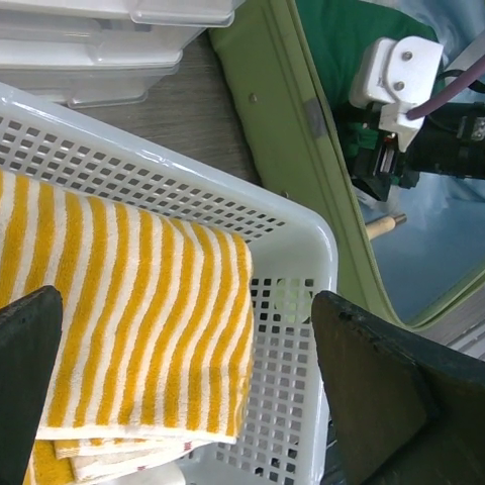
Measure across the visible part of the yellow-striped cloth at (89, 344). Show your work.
Actual size ≈ 15.1 cm
Endpoints: (63, 439), (128, 206)
Apparent size = √((128 − 63)² + (439 − 206)²) = 242 px
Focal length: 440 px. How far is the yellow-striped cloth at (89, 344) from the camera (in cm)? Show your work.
Depth = focal length × actual size / apparent size = 440 × 15.1 / 242 = 27.5 cm
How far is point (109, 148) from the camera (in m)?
0.267
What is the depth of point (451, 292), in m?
0.432
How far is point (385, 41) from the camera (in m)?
0.277
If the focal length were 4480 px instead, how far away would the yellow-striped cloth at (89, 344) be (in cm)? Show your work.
Depth = focal length × actual size / apparent size = 4480 × 15.1 / 242 = 279.5 cm
